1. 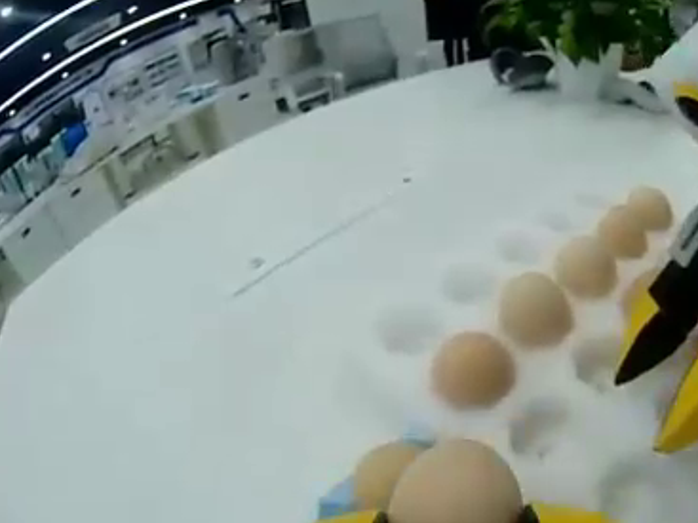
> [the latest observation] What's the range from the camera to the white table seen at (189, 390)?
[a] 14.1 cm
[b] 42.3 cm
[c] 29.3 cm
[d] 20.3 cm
[c] 29.3 cm
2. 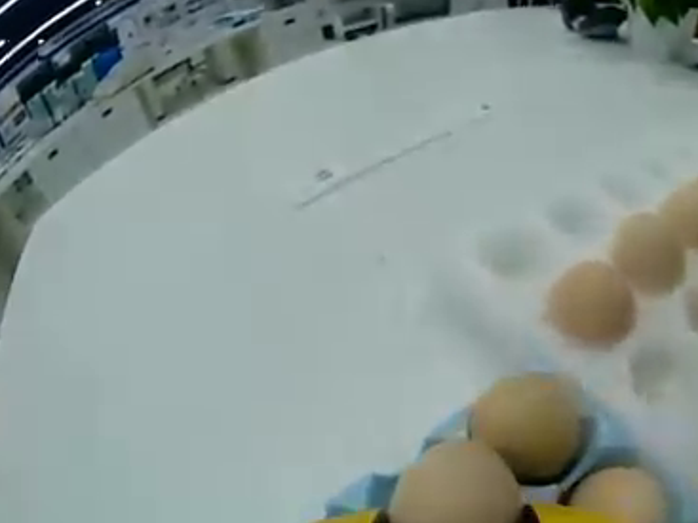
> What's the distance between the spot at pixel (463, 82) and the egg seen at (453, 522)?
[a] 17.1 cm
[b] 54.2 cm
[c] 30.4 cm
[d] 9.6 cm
[b] 54.2 cm
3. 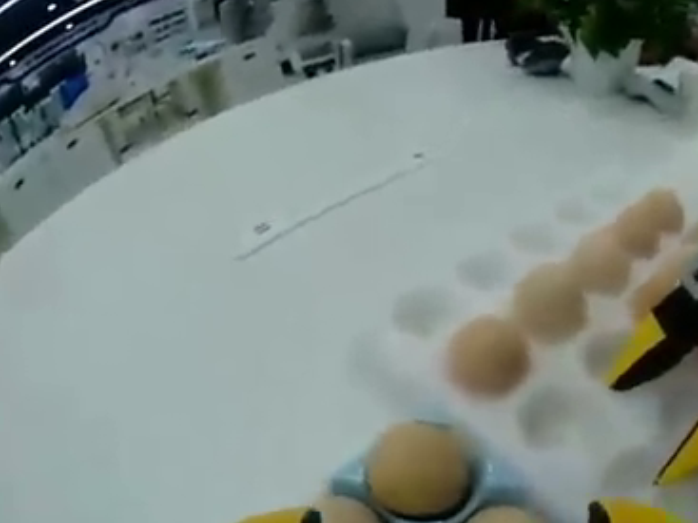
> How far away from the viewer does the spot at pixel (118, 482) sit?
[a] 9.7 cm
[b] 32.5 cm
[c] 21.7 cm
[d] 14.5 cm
[c] 21.7 cm
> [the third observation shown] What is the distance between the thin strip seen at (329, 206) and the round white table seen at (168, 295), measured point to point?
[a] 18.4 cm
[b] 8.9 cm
[a] 18.4 cm
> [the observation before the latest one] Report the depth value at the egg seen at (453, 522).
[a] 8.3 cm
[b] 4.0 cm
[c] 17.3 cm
[a] 8.3 cm
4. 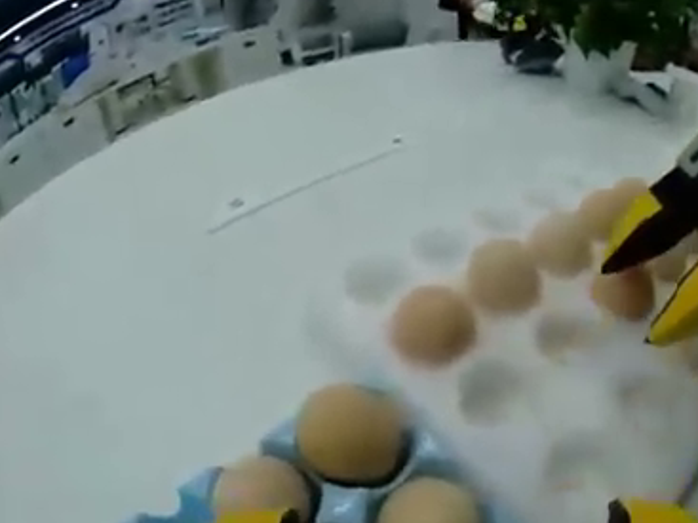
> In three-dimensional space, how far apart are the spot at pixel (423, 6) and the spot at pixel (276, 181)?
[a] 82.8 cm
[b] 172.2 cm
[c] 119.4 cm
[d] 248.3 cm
[d] 248.3 cm
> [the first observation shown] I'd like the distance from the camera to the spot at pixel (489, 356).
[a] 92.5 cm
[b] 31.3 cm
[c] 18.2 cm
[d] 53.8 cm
[c] 18.2 cm
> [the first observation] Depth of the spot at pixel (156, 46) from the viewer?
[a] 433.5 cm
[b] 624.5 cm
[a] 433.5 cm
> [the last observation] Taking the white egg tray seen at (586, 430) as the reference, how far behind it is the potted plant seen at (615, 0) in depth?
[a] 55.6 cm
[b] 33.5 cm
[b] 33.5 cm
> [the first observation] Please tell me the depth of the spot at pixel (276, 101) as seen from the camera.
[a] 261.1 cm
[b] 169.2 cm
[a] 261.1 cm
